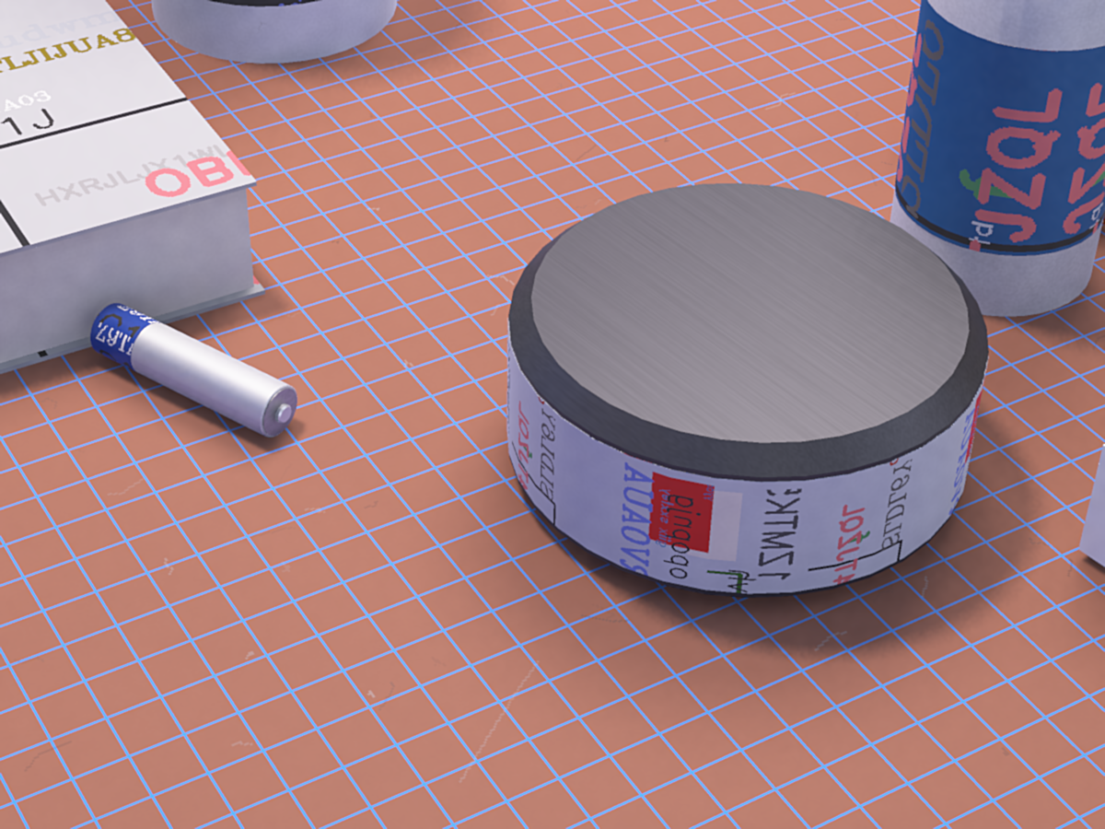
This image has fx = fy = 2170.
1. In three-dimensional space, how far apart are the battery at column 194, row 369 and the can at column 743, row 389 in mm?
108 millimeters
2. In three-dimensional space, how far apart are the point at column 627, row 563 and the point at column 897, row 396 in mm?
54 millimeters
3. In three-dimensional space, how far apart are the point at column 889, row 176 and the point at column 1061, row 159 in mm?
67 millimeters
